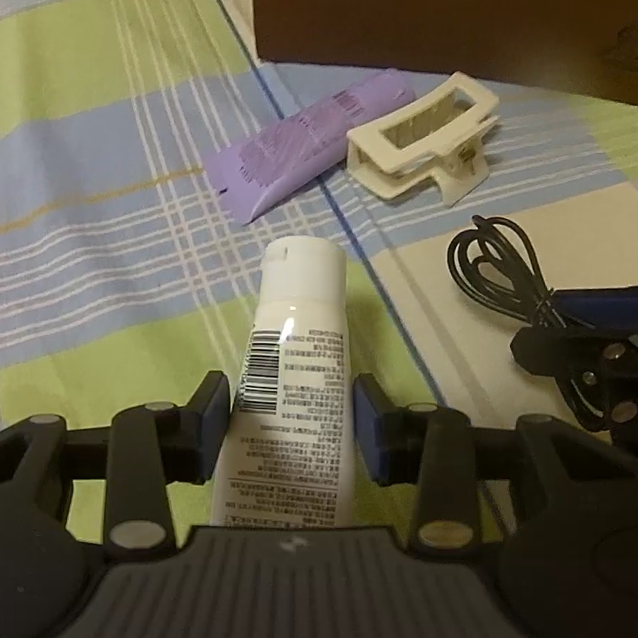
What does the purple tube located at (254, 173) measure lengthwise, in centimeters? Tell me briefly.
Answer:
That's around 10.8 cm.
Checking: how far is the purple tube located at (254, 173) from my camera right now, in centimeters? Tell me briefly.
Answer:
About 25.2 cm.
How distant is the purple tube located at (254, 173) from the white tube located at (285, 462), in centimeters? Tell me briefly.
Answer:
Best guess: 15.2 cm.
